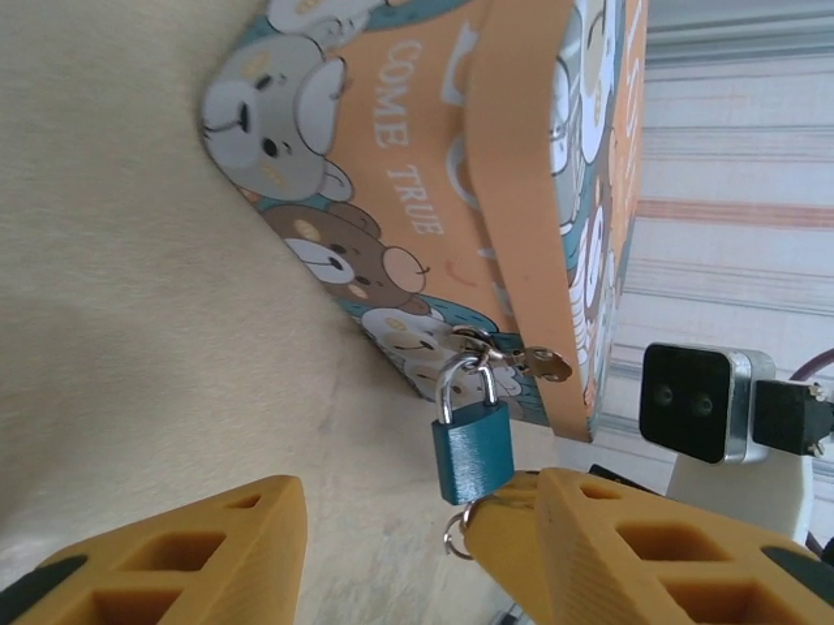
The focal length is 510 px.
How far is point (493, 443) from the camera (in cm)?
14.9
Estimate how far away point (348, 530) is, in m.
0.18
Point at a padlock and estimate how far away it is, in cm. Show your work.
Pixel: (473, 443)
Endpoints: (462, 353), (480, 498)
Size in pixels = sqrt((480 - 462)^2 + (498 - 353)^2) = 146 px
Physical size ≈ 4.3 cm
Distance from the camera = focal length * physical size / size in pixels = 510 * 4.3 / 146 = 15.0 cm
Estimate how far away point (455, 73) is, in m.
0.08
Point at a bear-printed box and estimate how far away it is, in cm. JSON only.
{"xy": [438, 150], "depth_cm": 8.6}
